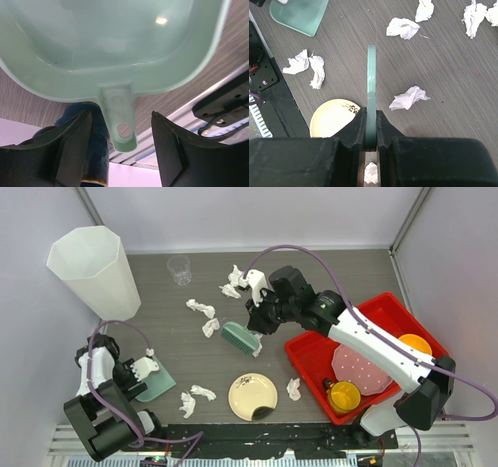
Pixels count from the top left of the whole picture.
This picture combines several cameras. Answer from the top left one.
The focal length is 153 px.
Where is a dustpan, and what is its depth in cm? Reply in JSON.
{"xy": [109, 42], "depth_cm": 11.9}
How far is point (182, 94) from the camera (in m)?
0.169
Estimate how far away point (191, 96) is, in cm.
17.1
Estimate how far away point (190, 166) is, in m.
0.064
